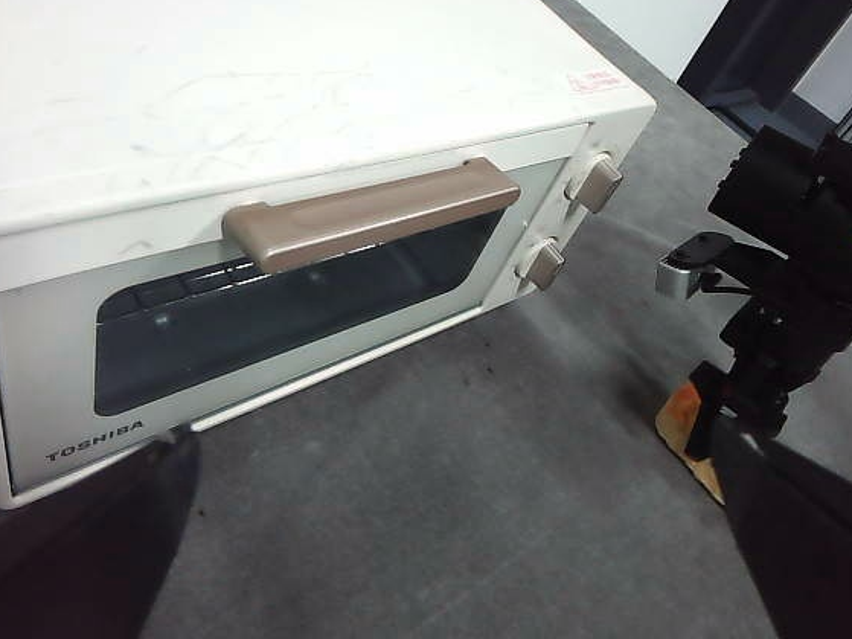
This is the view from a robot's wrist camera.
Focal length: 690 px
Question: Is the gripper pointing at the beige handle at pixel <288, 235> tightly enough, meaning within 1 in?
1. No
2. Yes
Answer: 1. No

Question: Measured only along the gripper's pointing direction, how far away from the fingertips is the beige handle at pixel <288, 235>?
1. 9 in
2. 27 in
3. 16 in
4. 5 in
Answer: 4. 5 in

